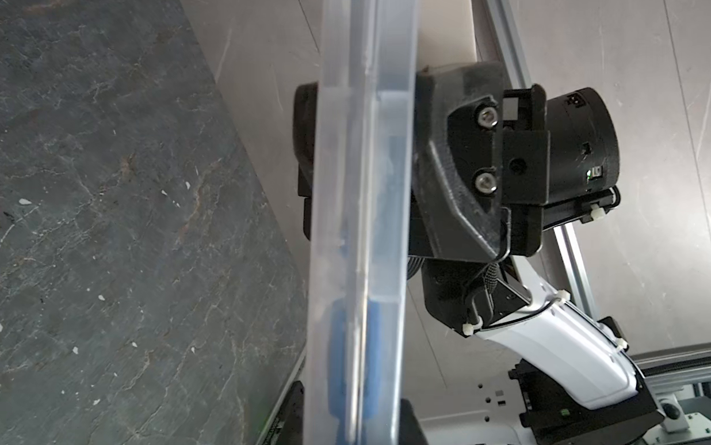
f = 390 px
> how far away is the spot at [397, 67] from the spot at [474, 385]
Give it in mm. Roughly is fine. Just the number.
450
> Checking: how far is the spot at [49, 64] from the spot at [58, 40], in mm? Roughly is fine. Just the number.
35
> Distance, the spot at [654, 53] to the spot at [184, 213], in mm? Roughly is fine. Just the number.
710
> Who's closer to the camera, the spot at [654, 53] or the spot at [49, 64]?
spot at [49, 64]
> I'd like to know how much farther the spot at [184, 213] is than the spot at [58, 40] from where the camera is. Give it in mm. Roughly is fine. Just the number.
106
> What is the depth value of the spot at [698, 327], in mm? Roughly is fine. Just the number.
689
